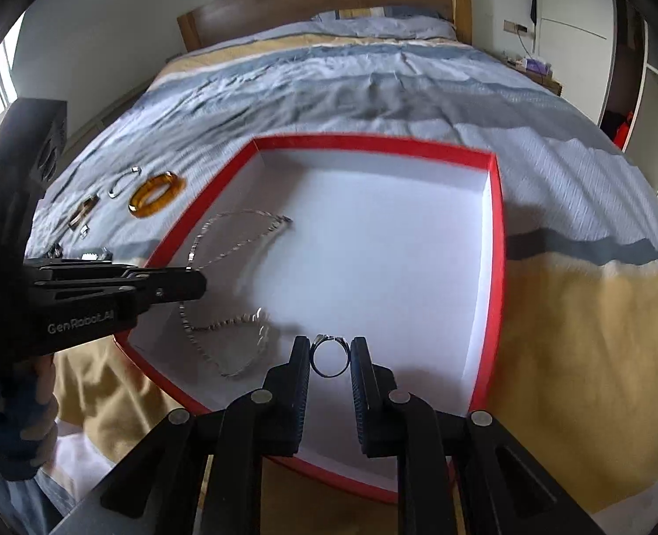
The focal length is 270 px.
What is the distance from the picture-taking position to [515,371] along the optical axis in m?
0.107

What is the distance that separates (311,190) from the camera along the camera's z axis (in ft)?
0.709

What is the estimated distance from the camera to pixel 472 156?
0.160 meters

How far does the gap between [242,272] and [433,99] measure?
0.351m

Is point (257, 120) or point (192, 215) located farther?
point (257, 120)

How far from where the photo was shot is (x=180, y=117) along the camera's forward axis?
1.524 ft

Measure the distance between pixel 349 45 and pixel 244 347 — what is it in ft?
3.704

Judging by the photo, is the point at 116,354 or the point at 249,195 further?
the point at 249,195

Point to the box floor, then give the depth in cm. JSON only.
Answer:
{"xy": [235, 244], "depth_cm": 19.6}

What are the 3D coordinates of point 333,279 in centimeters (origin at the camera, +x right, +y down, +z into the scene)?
(0.3, 0.7, 16.6)

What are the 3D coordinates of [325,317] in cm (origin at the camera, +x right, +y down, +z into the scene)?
(-0.2, 2.8, 15.2)

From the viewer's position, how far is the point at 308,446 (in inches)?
4.45

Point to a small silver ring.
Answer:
(329,358)

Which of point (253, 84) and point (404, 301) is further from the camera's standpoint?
point (253, 84)

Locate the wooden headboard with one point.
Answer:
(324, 2)

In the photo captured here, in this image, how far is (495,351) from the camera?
3.53 inches

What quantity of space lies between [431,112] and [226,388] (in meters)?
0.356

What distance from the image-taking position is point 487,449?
0.158ft

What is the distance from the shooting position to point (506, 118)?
265mm

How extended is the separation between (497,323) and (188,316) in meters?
0.183
